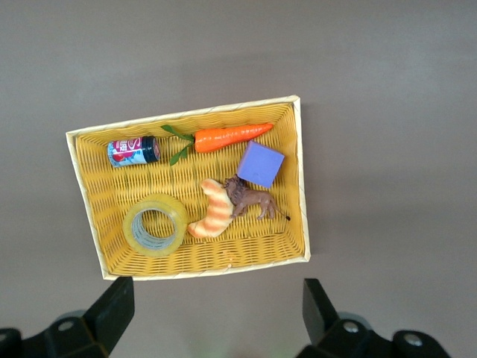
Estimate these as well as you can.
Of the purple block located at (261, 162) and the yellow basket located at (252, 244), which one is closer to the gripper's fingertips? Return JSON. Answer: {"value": "purple block"}
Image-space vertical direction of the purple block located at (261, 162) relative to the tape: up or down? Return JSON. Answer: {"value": "up"}
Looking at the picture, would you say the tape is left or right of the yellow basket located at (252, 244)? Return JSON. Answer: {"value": "left"}
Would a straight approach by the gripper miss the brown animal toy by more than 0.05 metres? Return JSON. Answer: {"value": false}
